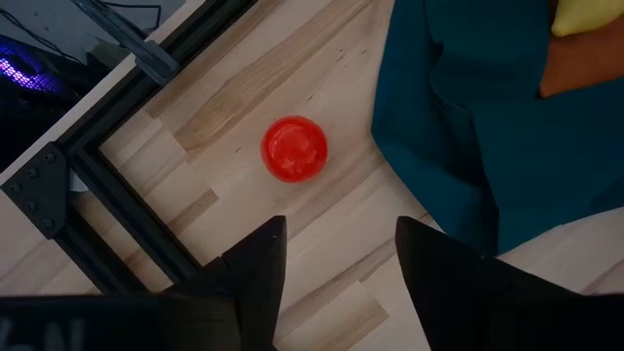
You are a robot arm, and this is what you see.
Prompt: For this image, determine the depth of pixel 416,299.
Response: The camera is 0.091 m from pixel 416,299.

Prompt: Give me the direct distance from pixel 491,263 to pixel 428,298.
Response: Looks like 0.021 m.

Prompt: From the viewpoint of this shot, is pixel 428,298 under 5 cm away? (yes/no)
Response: no

